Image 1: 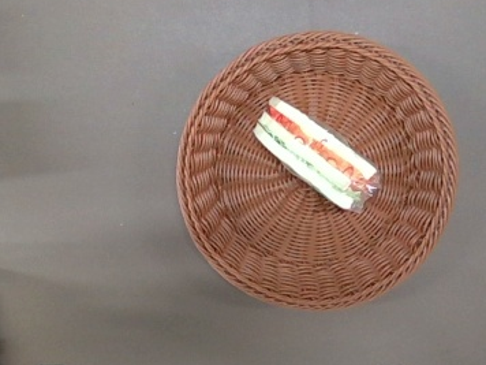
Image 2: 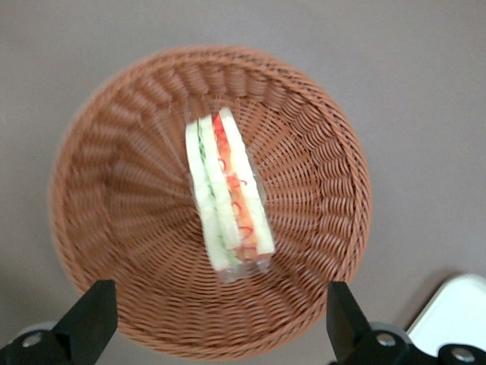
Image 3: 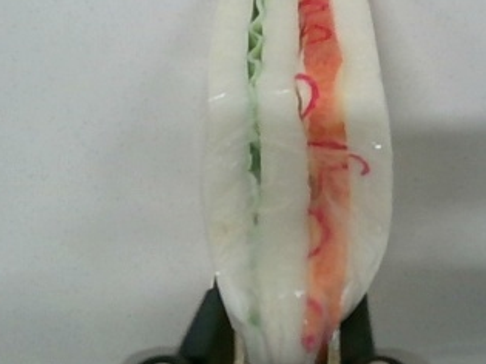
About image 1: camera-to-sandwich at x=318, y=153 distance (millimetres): 507
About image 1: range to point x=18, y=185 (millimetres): 632
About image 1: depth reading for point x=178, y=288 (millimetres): 639
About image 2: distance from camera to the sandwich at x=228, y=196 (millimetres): 273
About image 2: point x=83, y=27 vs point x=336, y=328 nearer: point x=336, y=328
